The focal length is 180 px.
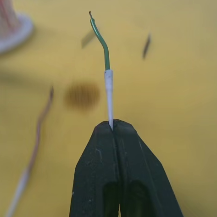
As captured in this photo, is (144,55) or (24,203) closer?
(24,203)

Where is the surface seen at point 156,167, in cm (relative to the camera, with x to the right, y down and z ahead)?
(1.7, 2.1, 6.6)

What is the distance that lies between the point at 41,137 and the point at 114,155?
9.8 cm

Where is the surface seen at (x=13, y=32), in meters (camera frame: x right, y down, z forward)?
(-0.126, -0.100, 0.228)

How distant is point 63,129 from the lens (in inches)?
5.95

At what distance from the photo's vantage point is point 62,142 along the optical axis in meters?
0.144

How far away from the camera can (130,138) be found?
0.076 m

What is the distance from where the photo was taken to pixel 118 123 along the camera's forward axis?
9.1 cm

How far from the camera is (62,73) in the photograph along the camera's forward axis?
0.191 meters

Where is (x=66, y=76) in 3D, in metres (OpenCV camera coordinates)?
(-0.044, -0.033, 0.188)

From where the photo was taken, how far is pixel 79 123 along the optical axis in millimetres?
155

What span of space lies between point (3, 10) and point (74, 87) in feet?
0.470

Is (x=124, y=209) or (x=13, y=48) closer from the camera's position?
(x=124, y=209)

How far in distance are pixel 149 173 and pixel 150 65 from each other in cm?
15.5

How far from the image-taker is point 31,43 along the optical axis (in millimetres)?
228

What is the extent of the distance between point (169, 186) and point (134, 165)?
13 millimetres

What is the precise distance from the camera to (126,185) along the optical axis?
61mm

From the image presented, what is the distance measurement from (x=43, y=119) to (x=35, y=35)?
0.467ft

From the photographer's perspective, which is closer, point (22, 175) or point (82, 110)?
point (22, 175)

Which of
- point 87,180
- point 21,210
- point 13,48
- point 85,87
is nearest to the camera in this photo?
point 87,180

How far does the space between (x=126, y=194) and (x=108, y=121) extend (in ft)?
0.136

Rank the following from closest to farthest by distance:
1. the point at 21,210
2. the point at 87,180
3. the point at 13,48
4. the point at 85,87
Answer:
the point at 87,180, the point at 21,210, the point at 85,87, the point at 13,48

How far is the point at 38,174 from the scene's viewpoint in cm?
12.9
